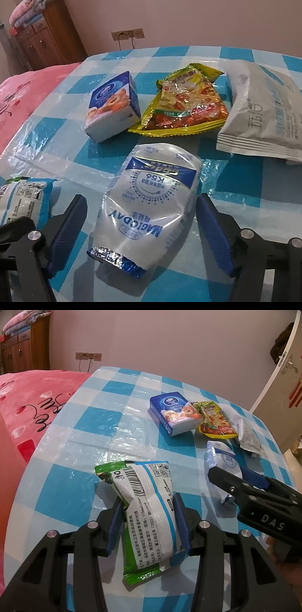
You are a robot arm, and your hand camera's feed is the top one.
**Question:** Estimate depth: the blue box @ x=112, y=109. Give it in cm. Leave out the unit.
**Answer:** 15.8

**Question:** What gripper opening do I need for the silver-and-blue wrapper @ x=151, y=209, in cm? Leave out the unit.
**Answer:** 5.3

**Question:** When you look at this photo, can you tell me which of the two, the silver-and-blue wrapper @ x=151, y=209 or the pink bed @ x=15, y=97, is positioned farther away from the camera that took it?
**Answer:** pink bed

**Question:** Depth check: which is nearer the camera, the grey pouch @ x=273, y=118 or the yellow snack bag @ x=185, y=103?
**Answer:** grey pouch

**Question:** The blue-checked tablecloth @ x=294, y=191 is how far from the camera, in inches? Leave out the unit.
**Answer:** 4.1

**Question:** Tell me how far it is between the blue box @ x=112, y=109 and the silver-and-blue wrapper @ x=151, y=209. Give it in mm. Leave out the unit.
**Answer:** 93

